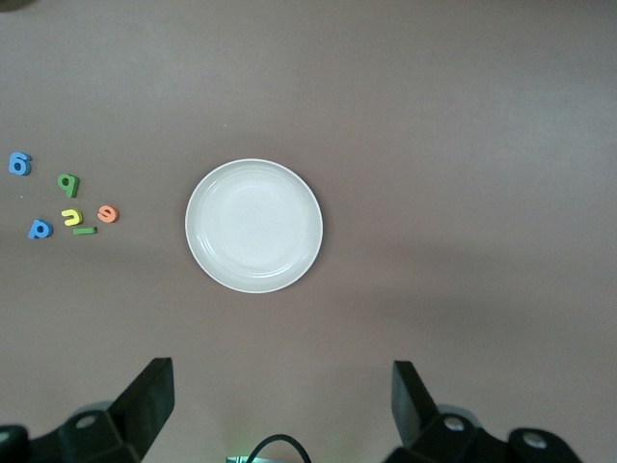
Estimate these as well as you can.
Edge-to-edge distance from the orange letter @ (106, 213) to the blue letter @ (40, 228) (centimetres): 7
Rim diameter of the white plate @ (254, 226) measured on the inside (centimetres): 19
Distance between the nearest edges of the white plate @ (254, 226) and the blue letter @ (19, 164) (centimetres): 24
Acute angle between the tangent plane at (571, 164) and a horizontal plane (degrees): 0
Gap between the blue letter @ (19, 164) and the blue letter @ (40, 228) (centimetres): 7
